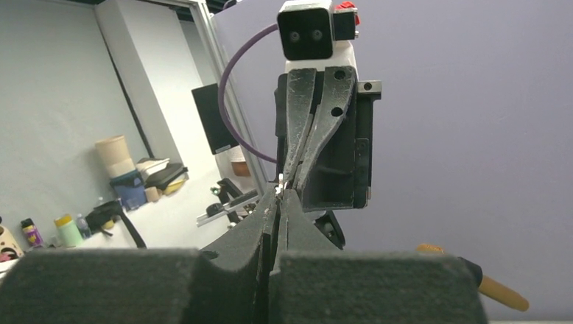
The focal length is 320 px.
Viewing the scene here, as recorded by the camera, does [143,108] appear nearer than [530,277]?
No

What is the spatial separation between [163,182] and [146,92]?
93.0 cm

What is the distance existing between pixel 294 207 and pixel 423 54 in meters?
0.650

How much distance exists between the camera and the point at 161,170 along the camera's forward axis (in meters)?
3.142

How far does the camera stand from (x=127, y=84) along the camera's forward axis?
10.560 ft

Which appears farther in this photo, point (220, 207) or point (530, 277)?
point (220, 207)

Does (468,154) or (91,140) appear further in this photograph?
(91,140)

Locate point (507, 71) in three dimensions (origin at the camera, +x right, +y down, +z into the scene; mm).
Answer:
(428, -175, 601)

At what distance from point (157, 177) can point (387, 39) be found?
108.94 inches

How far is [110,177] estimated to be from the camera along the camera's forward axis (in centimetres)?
275.2

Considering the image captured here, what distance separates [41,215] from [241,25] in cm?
235.8

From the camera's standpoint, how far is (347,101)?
21.5 centimetres

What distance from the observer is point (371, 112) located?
0.245 m

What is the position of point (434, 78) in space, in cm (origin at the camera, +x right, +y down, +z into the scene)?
(30.9, -17.5, 65.5)

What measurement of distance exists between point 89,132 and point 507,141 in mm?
3044

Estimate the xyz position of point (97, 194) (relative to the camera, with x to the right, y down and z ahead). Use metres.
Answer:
(-1.572, 0.272, 2.688)

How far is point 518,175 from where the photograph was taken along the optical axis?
0.646m

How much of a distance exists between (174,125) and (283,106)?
10.754ft

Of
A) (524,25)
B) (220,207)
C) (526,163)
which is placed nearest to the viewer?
(524,25)

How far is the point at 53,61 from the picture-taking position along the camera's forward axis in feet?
8.674

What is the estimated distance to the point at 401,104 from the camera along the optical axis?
2.285ft

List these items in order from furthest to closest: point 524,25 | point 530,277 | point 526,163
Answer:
point 530,277, point 526,163, point 524,25

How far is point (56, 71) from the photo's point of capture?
2642mm
